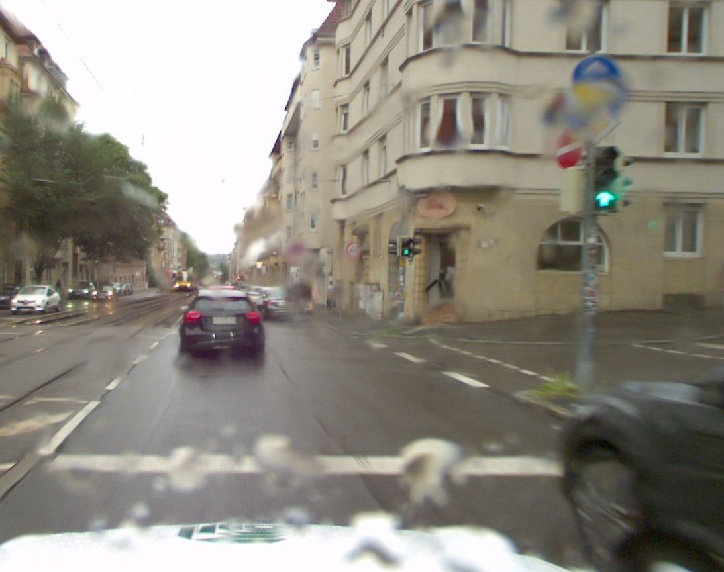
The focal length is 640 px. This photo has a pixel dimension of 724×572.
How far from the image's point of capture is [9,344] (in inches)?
541

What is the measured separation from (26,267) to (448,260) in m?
38.1

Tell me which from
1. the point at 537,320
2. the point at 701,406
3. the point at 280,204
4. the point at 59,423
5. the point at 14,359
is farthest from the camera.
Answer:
the point at 280,204

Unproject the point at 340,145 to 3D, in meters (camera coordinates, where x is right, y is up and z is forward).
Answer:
(-1.43, 7.44, 35.12)

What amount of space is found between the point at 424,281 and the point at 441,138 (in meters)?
4.63

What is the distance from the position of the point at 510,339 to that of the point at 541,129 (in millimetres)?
8431

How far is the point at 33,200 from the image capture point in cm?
3697

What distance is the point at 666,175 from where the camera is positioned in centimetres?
2305

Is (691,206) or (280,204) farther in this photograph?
(280,204)

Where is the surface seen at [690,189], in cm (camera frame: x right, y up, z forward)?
(1002, 306, 2325)

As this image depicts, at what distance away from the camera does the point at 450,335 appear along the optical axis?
1793cm

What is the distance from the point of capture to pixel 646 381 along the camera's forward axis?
3600 mm

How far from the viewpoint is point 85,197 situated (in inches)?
1507

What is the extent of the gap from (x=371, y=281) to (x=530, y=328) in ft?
35.2

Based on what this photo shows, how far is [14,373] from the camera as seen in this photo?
913 centimetres

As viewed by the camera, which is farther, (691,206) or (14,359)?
(691,206)

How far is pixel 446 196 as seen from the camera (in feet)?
70.9

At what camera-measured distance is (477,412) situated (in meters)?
8.06

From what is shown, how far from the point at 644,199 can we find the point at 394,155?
8.44 metres

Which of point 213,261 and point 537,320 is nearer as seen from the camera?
point 213,261

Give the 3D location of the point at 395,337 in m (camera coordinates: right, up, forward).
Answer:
(0.72, -1.40, 18.33)

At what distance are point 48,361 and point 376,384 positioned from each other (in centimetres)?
595

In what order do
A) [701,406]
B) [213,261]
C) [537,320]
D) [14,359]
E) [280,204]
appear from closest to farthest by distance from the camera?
[701,406] < [14,359] < [213,261] < [537,320] < [280,204]
